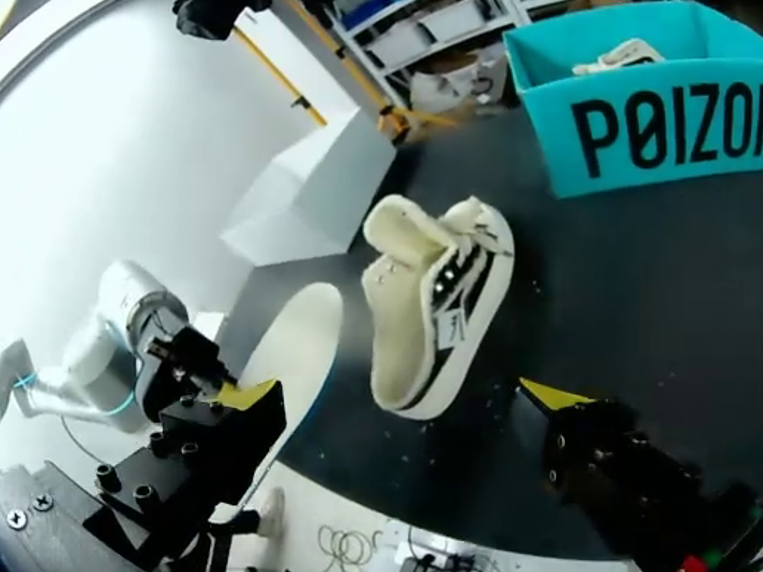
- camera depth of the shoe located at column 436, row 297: 27 cm
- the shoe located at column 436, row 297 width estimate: 13 cm
